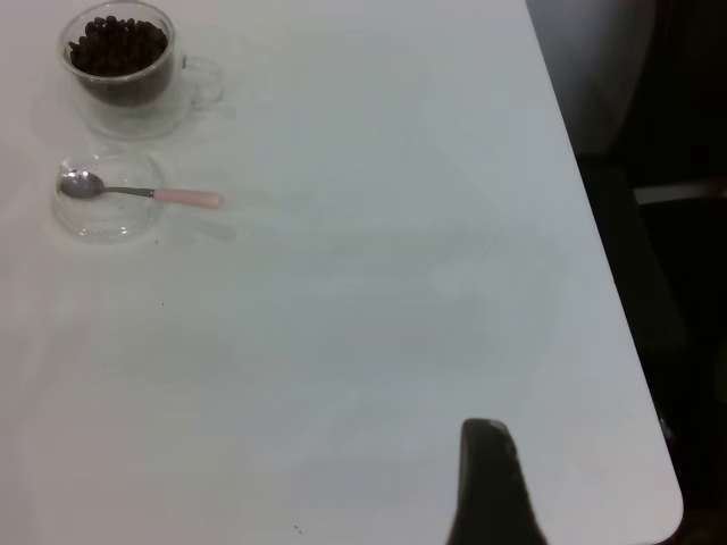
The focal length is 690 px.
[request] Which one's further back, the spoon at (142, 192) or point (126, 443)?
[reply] the spoon at (142, 192)
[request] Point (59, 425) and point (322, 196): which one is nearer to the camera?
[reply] point (59, 425)
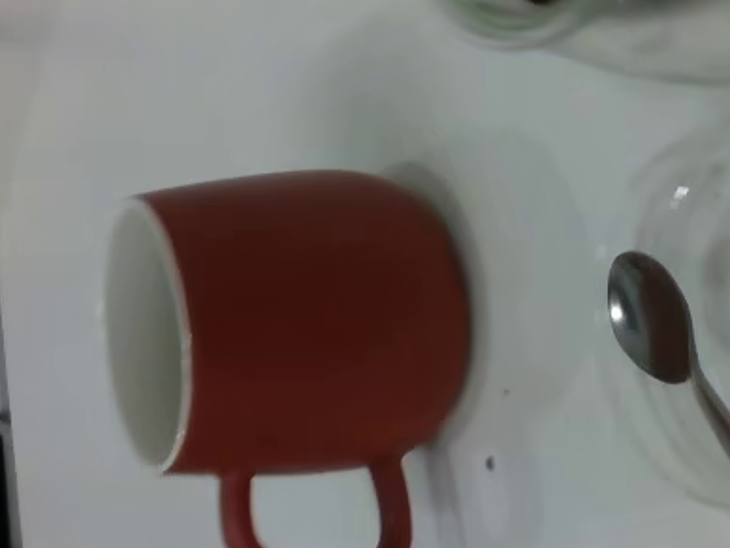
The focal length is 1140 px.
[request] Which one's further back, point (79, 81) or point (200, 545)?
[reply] point (79, 81)
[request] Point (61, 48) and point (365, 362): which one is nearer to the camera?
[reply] point (365, 362)
